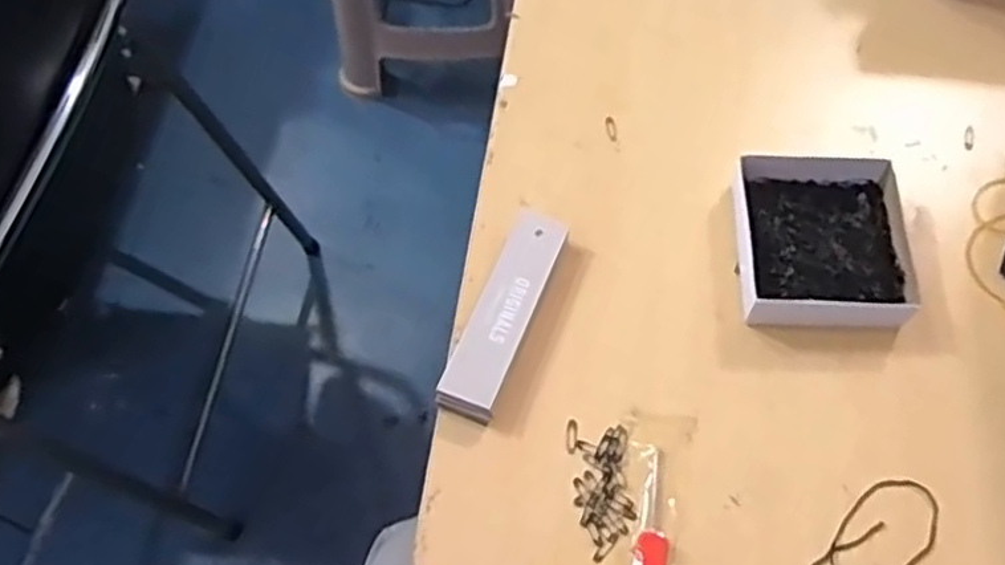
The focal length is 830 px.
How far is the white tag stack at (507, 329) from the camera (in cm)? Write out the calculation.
Endpoints: (543, 215), (458, 414)
Physical size ≈ 12.4 cm
Size in pixels = √((543 - 458)² + (414 - 215)²) = 216 px
Depth = focal length × physical size / size in pixels = 830 × 12.4 / 216 = 47.6 cm
